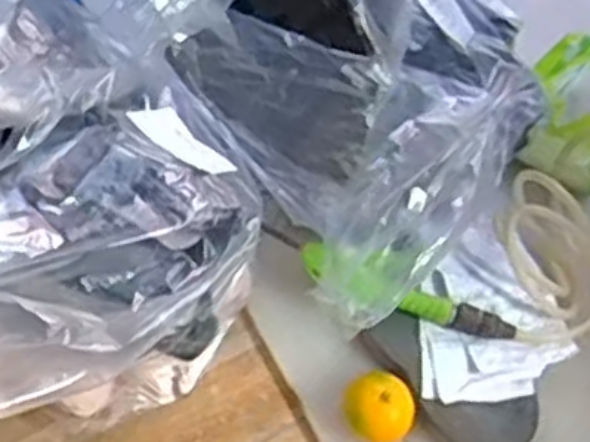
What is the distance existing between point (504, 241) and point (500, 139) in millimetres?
113

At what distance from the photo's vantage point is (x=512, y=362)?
77.9 centimetres

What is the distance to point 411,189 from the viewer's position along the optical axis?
70.6 centimetres

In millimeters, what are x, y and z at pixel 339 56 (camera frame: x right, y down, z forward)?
(34, -128, 757)

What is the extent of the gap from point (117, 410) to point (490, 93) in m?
0.392

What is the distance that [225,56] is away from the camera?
0.785m

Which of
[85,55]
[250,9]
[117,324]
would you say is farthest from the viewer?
[250,9]

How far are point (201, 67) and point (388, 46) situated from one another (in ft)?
0.535

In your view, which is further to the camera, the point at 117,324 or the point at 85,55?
the point at 85,55

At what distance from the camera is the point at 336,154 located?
0.785 metres

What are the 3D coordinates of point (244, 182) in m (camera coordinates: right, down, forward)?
(-0.034, -0.026, 0.645)

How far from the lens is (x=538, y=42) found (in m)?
1.158

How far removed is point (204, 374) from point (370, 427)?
0.144m

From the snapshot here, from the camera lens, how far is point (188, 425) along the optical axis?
0.760 metres

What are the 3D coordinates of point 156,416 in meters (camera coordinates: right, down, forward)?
(-0.112, 0.158, 0.760)

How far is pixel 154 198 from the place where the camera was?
58.9cm

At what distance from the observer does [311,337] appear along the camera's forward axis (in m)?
0.787

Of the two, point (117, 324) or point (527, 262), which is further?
point (527, 262)

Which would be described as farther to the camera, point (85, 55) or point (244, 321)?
point (244, 321)

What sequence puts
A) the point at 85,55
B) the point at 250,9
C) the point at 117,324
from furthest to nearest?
the point at 250,9 → the point at 85,55 → the point at 117,324

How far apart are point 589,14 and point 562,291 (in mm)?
443

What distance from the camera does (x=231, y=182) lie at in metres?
0.630
